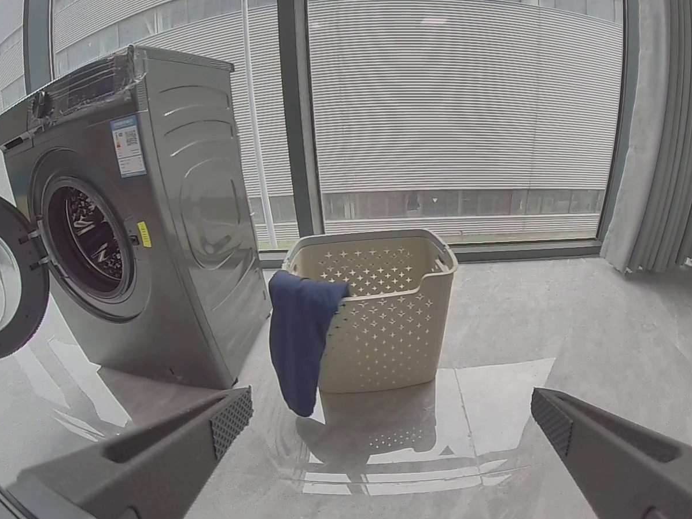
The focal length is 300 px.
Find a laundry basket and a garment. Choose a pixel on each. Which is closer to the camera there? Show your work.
Laundry basket: pixel (385, 338), depth: about 64.6 cm
Garment: pixel (304, 306), depth: about 54.3 cm
Comparison: 54.3 < 64.6
Closer: garment
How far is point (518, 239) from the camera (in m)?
1.403
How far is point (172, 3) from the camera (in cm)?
89.4
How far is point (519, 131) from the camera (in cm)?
119.6
